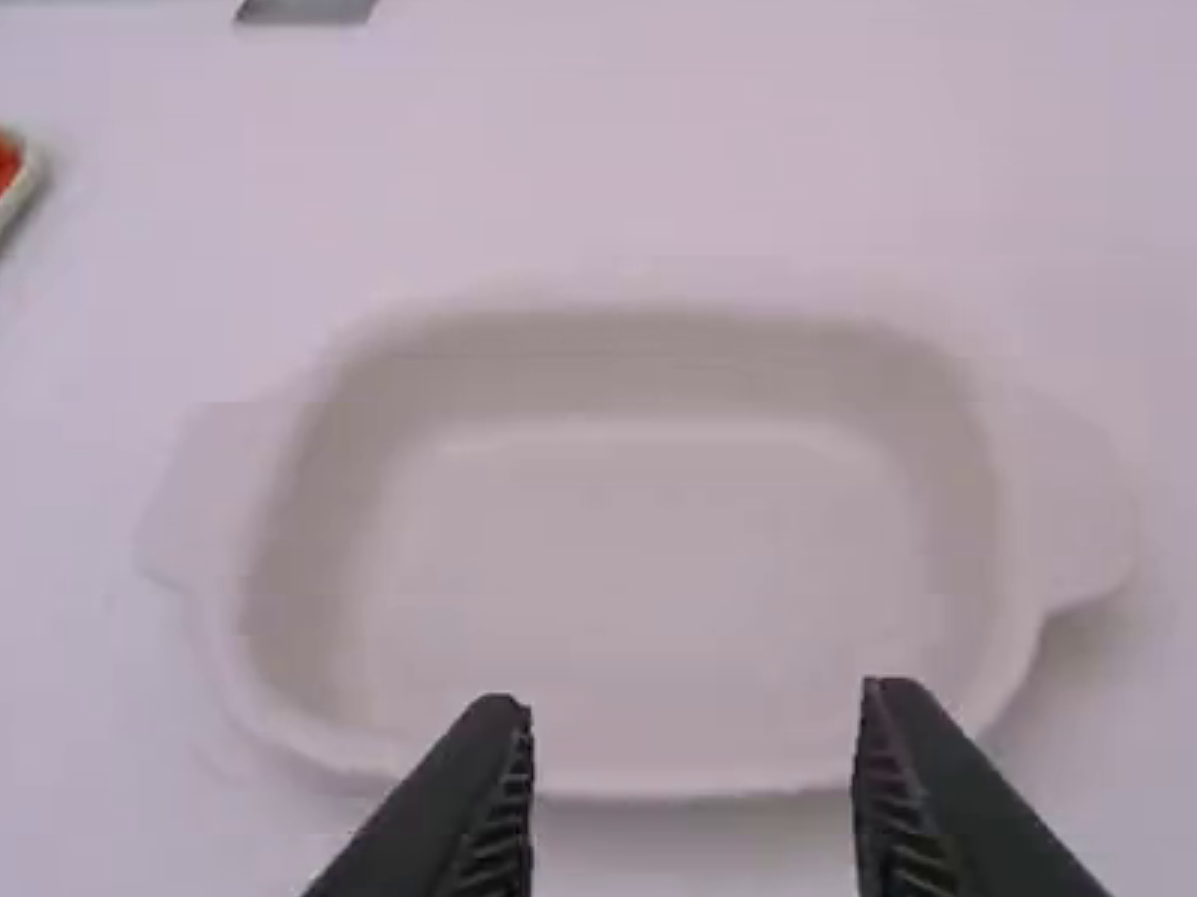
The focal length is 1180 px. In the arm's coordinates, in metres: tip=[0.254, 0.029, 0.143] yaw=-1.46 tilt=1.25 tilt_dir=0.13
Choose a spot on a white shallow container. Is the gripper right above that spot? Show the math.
White shallow container: at (658, 517)
Going straight down, the gripper lands: below the picture
Gap right in the picture ≈ -0.024 m
Gap up in the picture ≈ 0.157 m
Picture right, in the arm's axes = (cos(yaw), sin(yaw)) = (cos(-1.46), sin(-1.46)) = (0.111, -0.994)
Picture up, in the arm's axes = (-sin(yaw), cos(yaw)) = (0.994, 0.111)
Move = gap right × picture right + gap up × picture up = -0.024 × (0.111, -0.994) + 0.157 × (0.994, 0.111) = (0.153, 0.041) m
Target = tip + move = (0.254, 0.029) + (0.153, 0.041) = (0.407, 0.070) m
Length of the move = √(0.153² + 0.041²) = 0.158 m
Lined up (within 0.02 m)? 0.158 ≥ 0.02, so no
